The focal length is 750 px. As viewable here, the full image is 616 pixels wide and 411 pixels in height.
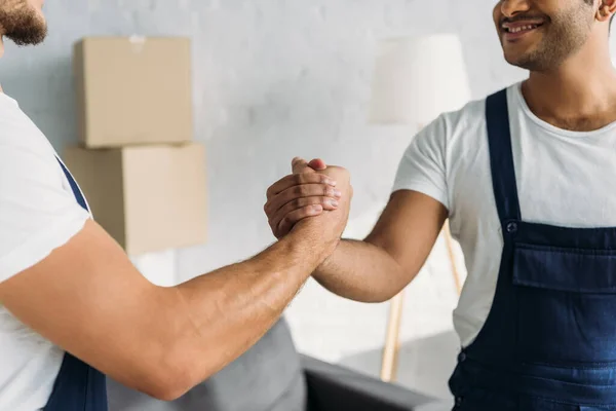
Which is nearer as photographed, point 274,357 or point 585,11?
point 585,11

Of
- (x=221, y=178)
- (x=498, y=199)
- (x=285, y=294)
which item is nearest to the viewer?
(x=285, y=294)

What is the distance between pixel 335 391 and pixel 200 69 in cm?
137

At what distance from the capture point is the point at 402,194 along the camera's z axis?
5.07 ft

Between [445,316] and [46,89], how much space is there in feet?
6.67

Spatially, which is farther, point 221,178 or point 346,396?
point 221,178

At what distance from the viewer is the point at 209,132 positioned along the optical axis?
10.1 feet

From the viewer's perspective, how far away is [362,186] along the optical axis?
11.0 feet

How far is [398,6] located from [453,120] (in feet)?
6.18

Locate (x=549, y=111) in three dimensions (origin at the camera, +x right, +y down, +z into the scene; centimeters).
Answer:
(49, -19, 151)

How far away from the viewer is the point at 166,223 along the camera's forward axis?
271cm

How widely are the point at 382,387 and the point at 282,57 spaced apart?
1426mm

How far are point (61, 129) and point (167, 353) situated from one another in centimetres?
201

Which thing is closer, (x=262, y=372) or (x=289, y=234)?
(x=289, y=234)

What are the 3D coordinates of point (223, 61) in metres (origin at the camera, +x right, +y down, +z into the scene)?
(-0.34, -0.58, 3.04)

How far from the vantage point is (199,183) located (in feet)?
9.23

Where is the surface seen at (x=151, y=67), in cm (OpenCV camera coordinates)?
(-53, -47, 257)

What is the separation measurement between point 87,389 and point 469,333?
0.74 meters

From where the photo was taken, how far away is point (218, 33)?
3.02 meters

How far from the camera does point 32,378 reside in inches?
39.9

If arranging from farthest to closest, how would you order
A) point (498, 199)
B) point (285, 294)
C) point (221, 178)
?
point (221, 178)
point (498, 199)
point (285, 294)

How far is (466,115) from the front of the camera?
154 cm

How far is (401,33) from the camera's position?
3.30 meters
